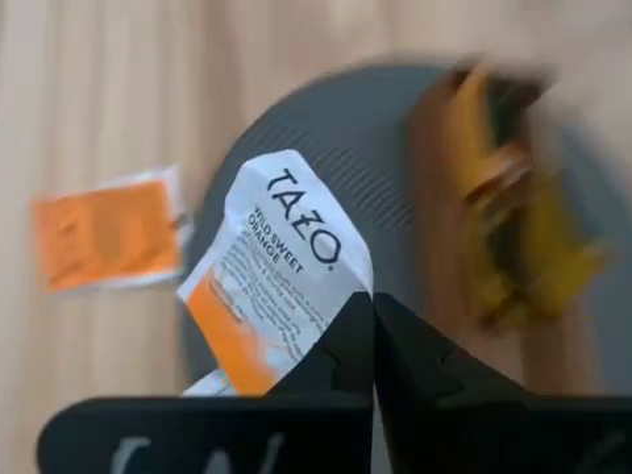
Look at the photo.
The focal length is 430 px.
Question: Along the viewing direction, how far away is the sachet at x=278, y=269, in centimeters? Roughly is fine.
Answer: 13

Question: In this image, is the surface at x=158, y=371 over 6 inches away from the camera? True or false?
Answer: True

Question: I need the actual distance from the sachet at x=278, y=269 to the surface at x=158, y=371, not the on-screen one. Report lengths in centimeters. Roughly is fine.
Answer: 14

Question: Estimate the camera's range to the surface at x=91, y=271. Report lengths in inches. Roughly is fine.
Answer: 9

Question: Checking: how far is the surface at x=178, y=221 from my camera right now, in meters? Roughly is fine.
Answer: 0.25

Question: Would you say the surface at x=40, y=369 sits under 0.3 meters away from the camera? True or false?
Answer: True

